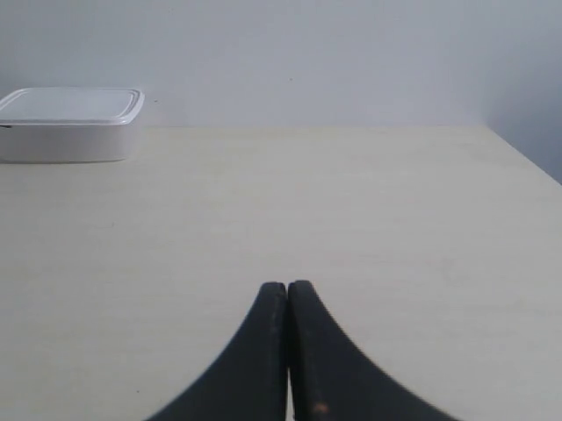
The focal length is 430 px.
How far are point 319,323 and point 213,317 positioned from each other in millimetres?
291

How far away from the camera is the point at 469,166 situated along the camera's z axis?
24.98 inches

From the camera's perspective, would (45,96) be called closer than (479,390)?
No

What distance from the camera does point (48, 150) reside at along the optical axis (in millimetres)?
576

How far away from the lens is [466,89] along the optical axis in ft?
2.392

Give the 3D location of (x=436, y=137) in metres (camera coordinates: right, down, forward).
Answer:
(0.261, -0.094, 0.724)

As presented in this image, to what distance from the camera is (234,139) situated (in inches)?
26.86

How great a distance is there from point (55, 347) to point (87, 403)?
0.060 m

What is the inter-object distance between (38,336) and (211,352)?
137 millimetres

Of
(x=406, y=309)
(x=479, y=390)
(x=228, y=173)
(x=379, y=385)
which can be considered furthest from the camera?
(x=228, y=173)

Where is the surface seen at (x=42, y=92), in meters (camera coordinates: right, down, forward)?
(-0.349, -0.149, 0.643)

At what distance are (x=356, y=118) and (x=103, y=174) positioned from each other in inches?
16.31

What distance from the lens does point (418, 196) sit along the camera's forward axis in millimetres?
553

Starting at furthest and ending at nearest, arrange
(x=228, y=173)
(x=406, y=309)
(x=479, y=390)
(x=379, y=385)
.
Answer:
1. (x=228, y=173)
2. (x=406, y=309)
3. (x=479, y=390)
4. (x=379, y=385)

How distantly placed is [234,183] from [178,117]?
0.712 feet

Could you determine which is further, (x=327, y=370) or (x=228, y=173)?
(x=228, y=173)

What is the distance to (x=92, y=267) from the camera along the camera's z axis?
412 mm

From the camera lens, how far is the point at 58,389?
304 mm

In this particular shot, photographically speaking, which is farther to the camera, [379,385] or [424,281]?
[424,281]

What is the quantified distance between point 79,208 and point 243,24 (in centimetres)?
35.1

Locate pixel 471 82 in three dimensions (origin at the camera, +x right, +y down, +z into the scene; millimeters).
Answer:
(318, -185, 723)

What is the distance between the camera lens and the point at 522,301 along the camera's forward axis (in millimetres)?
396

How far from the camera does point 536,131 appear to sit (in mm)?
784
